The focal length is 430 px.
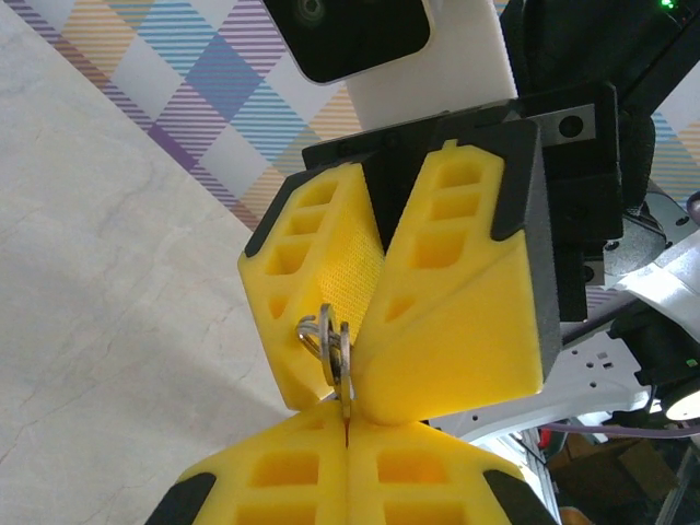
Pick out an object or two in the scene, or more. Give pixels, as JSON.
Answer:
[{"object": "key ring", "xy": [325, 334]}]

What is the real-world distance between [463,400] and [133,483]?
362 mm

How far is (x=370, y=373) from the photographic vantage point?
7.1 cm

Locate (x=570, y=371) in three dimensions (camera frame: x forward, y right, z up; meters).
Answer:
(0.390, 0.207, -0.098)

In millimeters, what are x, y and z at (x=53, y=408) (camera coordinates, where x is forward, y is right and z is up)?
(334, -229, -114)

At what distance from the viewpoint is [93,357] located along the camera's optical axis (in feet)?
1.245

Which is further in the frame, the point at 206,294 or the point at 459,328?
the point at 206,294

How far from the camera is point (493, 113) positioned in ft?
0.350

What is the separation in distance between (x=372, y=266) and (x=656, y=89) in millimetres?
153

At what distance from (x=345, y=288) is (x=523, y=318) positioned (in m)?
0.041

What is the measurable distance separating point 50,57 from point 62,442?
0.510m

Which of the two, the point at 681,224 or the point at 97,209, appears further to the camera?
the point at 97,209

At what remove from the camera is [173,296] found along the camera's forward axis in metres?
0.483

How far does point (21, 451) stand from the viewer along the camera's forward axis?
305 mm

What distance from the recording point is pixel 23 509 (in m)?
0.288

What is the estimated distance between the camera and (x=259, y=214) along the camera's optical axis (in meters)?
0.721

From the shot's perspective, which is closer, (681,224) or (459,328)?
(459,328)

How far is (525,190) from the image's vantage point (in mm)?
80
